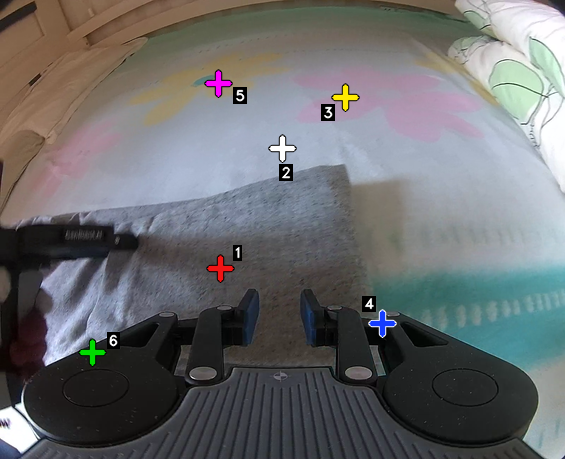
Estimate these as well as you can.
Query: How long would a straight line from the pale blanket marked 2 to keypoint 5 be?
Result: Around 251 millimeters.
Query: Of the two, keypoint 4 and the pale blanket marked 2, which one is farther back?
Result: The pale blanket marked 2.
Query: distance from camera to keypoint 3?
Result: Around 336 millimeters.
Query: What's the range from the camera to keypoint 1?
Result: Around 179 millimeters.
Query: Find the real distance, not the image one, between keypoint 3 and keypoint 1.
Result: Around 304 millimeters.
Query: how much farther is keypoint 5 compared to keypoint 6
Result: Around 365 millimeters.
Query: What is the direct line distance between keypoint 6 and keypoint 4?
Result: Around 94 millimeters.
